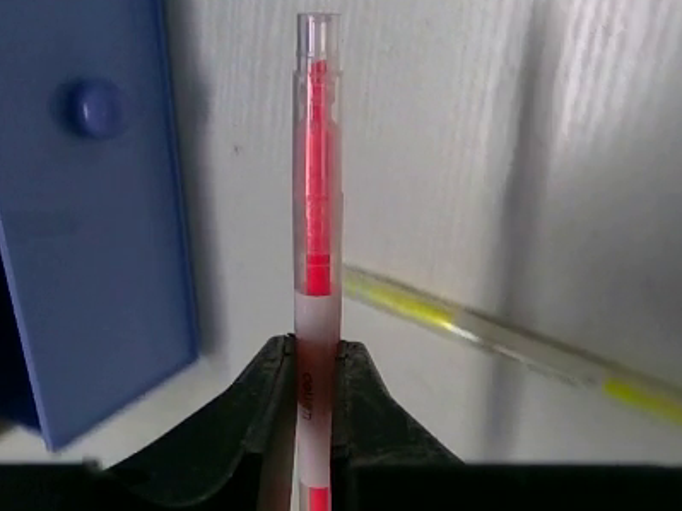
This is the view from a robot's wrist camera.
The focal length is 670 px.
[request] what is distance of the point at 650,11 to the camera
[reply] Close to 16.4 cm.
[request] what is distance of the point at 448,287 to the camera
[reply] Close to 21.7 cm.
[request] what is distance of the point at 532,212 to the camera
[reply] Close to 19.5 cm.
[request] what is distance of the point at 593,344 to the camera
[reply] Close to 19.7 cm.
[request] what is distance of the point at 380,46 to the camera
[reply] Close to 20.3 cm.
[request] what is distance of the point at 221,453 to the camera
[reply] Close to 8.3 cm.
